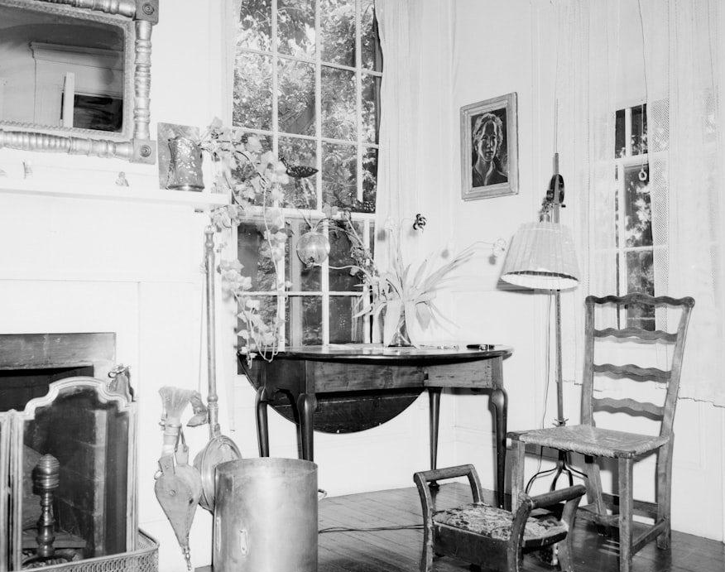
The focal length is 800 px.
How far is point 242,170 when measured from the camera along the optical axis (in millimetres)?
4012

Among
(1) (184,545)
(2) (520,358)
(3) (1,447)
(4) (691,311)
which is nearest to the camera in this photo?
(3) (1,447)

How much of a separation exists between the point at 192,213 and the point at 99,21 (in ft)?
2.44

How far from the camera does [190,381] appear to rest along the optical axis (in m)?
2.97

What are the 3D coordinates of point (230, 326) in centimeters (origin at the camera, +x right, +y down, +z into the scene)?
(-65, 20, 396)

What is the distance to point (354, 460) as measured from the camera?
4.30 metres

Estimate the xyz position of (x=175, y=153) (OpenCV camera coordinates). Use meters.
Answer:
(-0.68, -0.48, 2.91)

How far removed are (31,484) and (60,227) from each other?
33.4 inches

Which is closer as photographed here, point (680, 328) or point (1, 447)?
point (1, 447)

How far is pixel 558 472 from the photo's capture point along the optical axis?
3663 mm

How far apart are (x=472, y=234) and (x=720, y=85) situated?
1566 mm

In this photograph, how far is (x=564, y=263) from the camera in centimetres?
351

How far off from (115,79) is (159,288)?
0.76m

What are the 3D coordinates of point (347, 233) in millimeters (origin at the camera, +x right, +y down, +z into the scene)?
(-81, -283, 4289)

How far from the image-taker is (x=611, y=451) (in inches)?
112

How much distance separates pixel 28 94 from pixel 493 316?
2588mm

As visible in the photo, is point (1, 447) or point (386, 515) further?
point (386, 515)

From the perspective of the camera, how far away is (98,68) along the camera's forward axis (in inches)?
112

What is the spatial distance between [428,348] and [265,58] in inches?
69.1

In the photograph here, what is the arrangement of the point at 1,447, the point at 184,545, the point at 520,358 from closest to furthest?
the point at 1,447, the point at 184,545, the point at 520,358

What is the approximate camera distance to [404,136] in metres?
4.44

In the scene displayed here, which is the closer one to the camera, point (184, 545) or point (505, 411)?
point (184, 545)

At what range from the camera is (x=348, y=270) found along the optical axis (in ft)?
14.4
